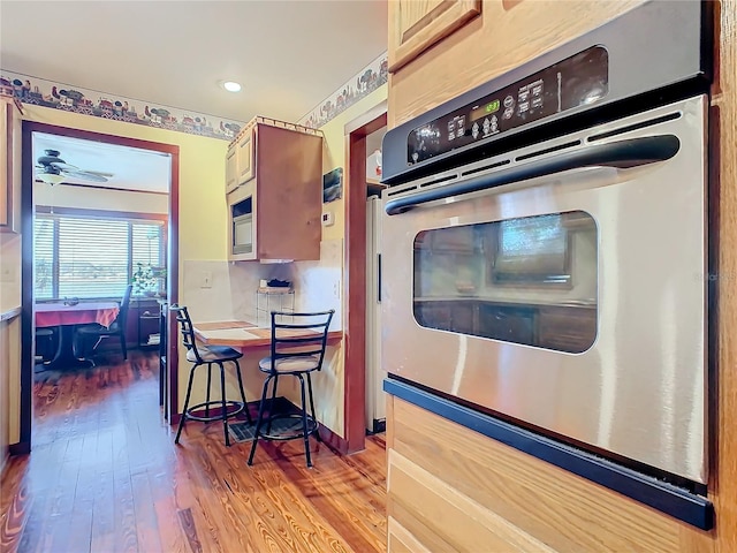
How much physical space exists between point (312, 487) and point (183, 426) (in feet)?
4.14

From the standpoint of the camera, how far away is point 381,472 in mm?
2426

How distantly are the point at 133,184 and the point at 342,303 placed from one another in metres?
4.61

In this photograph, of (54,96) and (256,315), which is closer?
(54,96)

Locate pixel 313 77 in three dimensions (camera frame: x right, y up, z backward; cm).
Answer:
(-33, 120, -254)

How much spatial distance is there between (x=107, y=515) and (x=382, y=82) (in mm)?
2556

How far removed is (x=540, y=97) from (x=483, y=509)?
0.72 meters

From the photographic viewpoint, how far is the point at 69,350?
16.5ft

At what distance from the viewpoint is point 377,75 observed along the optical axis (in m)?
2.36

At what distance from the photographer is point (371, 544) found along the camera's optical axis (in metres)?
1.78

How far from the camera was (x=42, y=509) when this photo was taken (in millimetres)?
1979

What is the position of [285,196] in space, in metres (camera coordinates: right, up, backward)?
(-0.56, 0.53, -2.79)

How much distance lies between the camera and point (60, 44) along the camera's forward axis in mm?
2162

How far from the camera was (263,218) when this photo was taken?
8.87ft

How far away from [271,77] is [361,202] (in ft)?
2.99

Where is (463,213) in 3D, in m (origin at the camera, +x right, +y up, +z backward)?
(0.18, 0.12, -0.79)

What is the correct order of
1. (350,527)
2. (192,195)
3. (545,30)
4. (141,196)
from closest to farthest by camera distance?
(545,30) < (350,527) < (192,195) < (141,196)

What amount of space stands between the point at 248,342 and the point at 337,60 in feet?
5.63

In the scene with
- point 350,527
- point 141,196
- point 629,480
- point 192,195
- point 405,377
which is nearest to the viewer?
point 629,480

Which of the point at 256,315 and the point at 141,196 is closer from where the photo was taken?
the point at 256,315

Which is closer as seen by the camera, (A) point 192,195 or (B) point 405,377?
(B) point 405,377

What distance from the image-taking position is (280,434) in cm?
288

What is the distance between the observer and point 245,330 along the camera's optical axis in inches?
117
